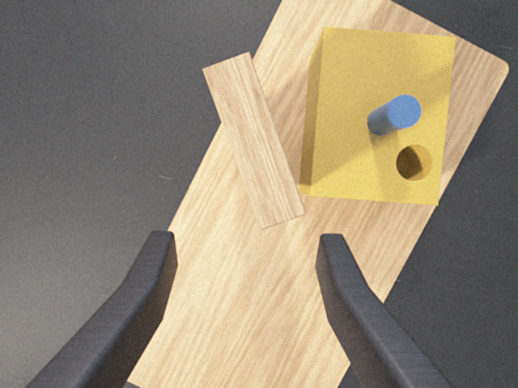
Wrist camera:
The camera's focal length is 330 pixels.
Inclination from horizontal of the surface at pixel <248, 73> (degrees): 0
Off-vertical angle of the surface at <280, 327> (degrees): 90
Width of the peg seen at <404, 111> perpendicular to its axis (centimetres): 2.2
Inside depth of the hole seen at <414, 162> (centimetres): 4.3
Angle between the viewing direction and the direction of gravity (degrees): 3
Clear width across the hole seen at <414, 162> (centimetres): 3.0
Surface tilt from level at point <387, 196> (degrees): 0
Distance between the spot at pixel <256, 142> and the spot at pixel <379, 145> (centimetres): 13.9
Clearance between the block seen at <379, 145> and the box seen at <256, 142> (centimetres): 1.7
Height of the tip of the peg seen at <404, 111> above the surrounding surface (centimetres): 4.3
